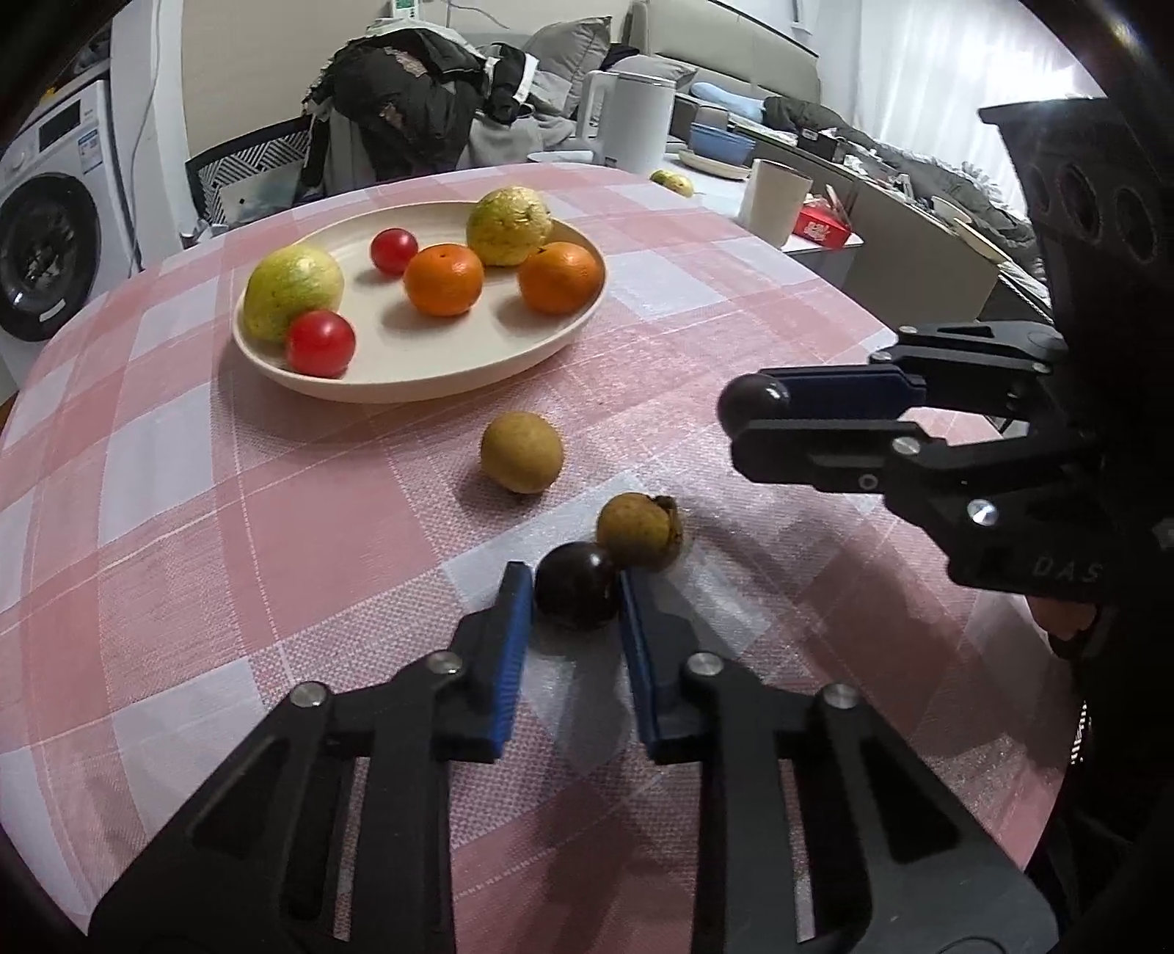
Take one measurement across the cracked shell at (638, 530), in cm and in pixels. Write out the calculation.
Actual size ≈ 2.5 cm
Opposite edges: (596, 528), (681, 532)
Apparent size = √((681 − 596)² + (532 − 528)²) = 85 px
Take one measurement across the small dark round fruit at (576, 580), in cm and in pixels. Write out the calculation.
Actual size ≈ 2.4 cm
Opposite edges: (576, 541), (576, 628)
Apparent size = 628 − 541 = 87 px
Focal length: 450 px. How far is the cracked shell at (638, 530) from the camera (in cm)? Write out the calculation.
Depth = focal length × actual size / apparent size = 450 × 2.5 / 85 = 13.2 cm
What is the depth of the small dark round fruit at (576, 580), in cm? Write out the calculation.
Depth = focal length × actual size / apparent size = 450 × 2.4 / 87 = 12.4 cm
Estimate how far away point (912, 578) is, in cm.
14.8
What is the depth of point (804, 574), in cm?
14.6
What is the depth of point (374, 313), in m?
0.210
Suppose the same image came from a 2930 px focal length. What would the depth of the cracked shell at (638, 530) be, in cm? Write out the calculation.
Depth = focal length × actual size / apparent size = 2930 × 2.5 / 85 = 86.2 cm
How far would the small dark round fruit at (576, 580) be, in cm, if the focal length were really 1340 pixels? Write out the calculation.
Depth = focal length × actual size / apparent size = 1340 × 2.4 / 87 = 37.0 cm
